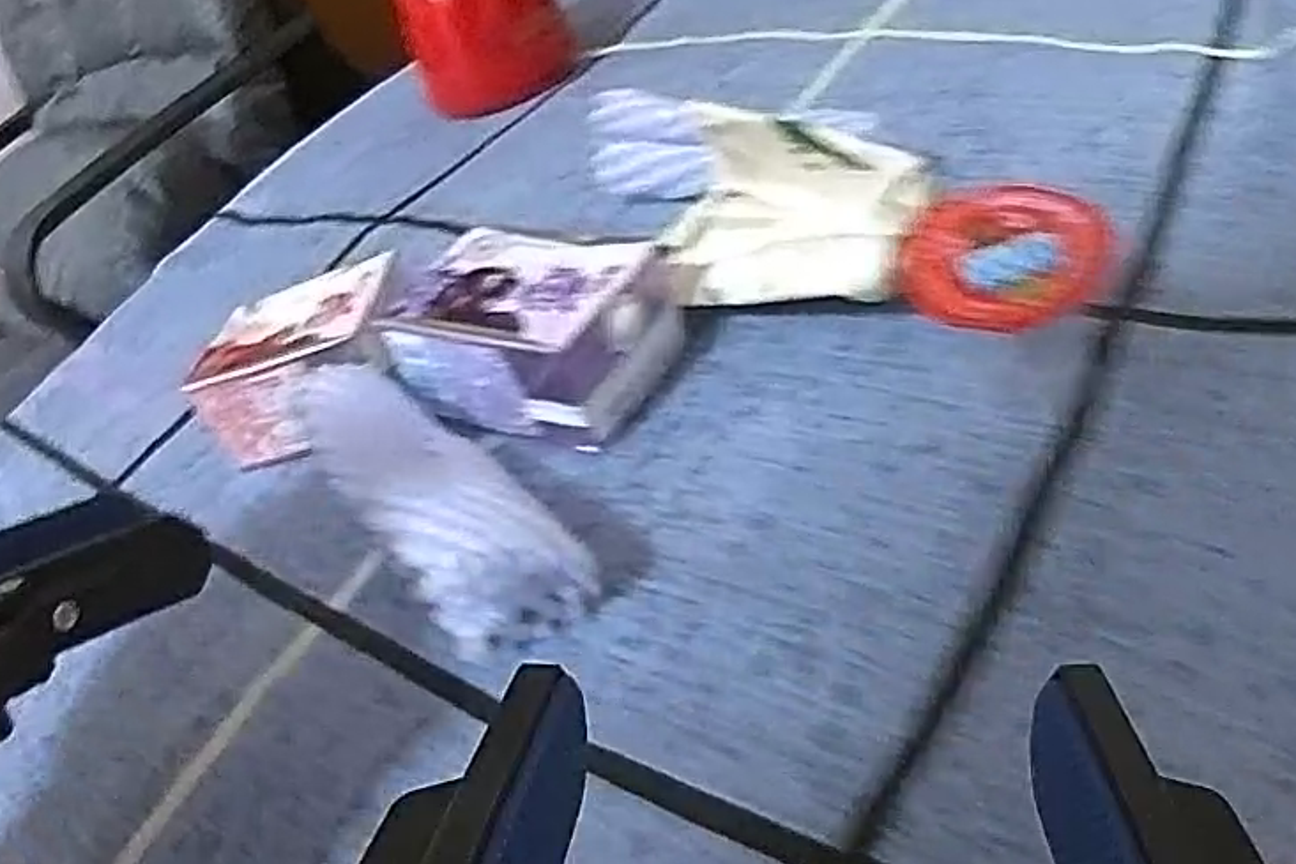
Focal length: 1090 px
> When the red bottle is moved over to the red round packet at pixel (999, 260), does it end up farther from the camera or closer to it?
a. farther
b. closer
b
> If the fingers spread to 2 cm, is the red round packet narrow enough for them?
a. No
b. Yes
a
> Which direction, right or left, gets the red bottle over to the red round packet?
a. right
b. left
a
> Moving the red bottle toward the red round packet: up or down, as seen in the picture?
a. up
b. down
b
